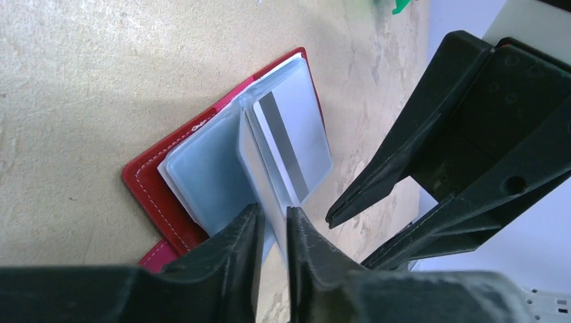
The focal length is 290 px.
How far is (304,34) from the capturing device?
232mm

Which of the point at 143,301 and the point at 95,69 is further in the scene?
the point at 95,69

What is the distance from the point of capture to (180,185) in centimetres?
12.8

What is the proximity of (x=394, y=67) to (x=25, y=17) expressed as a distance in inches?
17.59

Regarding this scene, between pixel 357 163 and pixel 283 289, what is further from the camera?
pixel 357 163

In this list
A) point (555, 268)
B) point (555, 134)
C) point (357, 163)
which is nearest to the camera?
point (555, 134)

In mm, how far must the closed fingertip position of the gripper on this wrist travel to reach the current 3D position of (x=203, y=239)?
40

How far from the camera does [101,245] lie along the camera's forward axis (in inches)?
4.62

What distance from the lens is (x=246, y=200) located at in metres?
0.157

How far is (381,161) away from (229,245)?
0.104 metres

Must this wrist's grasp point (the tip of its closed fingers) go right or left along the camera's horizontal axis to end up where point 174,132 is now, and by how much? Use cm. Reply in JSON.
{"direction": "left", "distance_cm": 4.8}

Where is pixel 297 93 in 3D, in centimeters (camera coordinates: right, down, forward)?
(0.5, -4.9, 20.2)

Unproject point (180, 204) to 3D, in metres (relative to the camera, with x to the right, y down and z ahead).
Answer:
(-0.052, 0.019, 0.138)

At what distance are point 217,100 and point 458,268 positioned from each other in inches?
28.84

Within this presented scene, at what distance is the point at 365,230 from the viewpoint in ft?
1.260

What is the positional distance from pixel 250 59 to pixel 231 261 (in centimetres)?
14.1

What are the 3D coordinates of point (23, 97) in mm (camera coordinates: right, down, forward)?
(-89, -22, 95)

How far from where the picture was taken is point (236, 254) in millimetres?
83

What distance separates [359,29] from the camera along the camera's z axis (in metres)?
0.325

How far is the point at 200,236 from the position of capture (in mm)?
149

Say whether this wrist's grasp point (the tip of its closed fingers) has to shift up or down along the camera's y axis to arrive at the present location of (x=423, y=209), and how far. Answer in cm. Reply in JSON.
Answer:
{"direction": "down", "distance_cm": 8.8}

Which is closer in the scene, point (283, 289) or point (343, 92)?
point (283, 289)

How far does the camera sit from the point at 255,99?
6.72 inches

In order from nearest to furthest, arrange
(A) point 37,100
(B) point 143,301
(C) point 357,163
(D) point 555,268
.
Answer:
(B) point 143,301 < (A) point 37,100 < (C) point 357,163 < (D) point 555,268

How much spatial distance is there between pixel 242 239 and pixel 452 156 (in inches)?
5.71

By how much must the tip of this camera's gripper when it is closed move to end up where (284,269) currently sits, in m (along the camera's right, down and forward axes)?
(0.004, 0.060, 0.082)

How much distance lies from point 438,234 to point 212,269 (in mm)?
123
